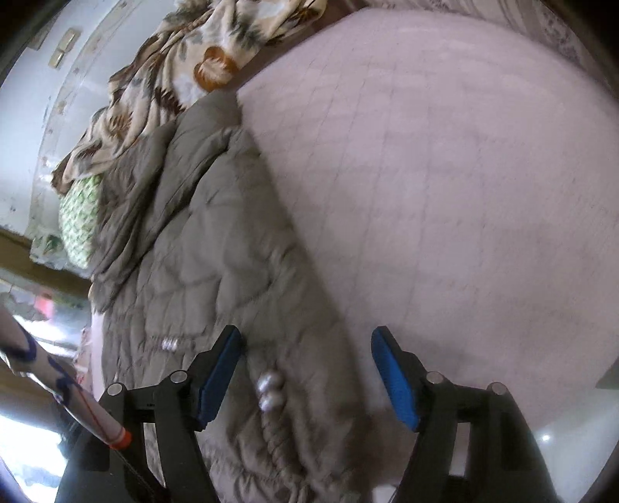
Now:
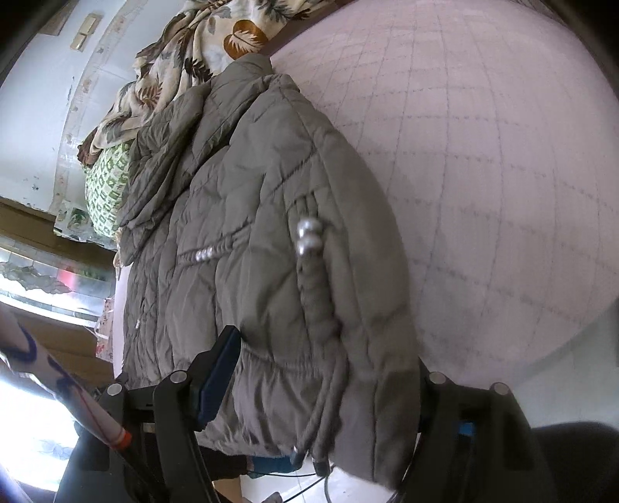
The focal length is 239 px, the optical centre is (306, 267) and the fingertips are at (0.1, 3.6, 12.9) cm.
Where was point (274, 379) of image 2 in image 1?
[249, 482]
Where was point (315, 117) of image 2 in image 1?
[271, 226]
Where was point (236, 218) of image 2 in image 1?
[196, 322]
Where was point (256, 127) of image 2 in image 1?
[209, 217]
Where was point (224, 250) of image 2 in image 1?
[188, 349]
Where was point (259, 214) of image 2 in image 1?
[216, 328]
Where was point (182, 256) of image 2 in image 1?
[150, 336]
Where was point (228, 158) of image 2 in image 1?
[185, 237]
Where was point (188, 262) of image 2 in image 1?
[156, 346]
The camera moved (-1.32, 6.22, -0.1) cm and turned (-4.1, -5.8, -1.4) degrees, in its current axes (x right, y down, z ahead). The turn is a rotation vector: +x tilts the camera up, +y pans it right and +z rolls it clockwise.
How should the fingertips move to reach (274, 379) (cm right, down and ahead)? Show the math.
Match in image 1: (249, 482)
Lens distortion: too large to triangulate
Depth by eye ≈ 10.4 cm
Right of the camera ≈ -1.5 cm
Down from the camera ≈ 5.3 cm
Offset = (right, down, depth) − fingertips = (-1.5, 5.3, 10.4) − (0.1, 3.6, 12.9) = (-1.6, 1.7, -2.5) cm
Between the fingers? maybe
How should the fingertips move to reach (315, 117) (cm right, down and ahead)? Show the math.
Match in image 1: (271, 226)
Lens distortion: too large to triangulate
Depth by eye ≈ 13.7 cm
Right of the camera ≈ 0.6 cm
Down from the camera ≈ -10.0 cm
Offset = (right, down, depth) − fingertips = (0.6, -10.0, 13.7) − (0.1, 3.6, 12.9) = (0.5, -13.6, 0.8) cm
Between the fingers? no
